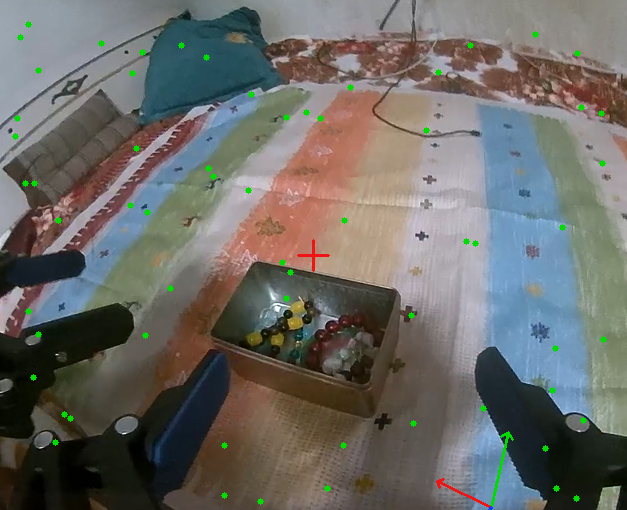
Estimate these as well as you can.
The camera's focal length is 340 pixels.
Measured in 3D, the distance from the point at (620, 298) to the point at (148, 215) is 27 inches.
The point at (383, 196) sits 18 inches from the camera.
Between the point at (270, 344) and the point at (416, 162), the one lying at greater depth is the point at (416, 162).
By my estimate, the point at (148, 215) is 20 inches from the camera.
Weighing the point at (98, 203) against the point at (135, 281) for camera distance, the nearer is the point at (135, 281).
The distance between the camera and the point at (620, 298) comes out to 11 inches.
